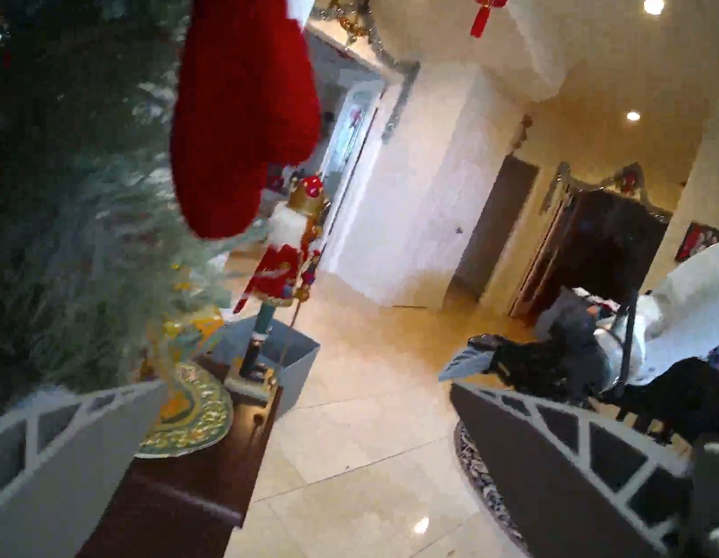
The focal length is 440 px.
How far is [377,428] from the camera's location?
208.8 centimetres

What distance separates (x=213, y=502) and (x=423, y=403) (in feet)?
7.133

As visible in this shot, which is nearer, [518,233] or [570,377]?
[570,377]

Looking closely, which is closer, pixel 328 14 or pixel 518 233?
pixel 328 14

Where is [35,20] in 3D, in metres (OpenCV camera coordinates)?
(-0.121, -0.099, 0.134)

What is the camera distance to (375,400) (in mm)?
2338

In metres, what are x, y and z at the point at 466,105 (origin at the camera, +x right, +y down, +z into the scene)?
(0.925, -1.454, 3.644)

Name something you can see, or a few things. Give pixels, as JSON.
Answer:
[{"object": "mitten", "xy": [243, 85]}]

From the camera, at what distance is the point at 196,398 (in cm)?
63.3

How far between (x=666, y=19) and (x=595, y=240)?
2.876 metres

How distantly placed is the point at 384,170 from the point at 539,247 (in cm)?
225.8

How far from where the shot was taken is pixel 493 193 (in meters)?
5.260

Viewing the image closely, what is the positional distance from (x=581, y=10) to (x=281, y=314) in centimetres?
289.2

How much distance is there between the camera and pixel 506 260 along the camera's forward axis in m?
5.291

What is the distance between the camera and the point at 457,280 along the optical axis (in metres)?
5.523

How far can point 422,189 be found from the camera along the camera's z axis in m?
3.810

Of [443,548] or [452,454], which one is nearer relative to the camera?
[443,548]

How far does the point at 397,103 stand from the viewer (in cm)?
396.8
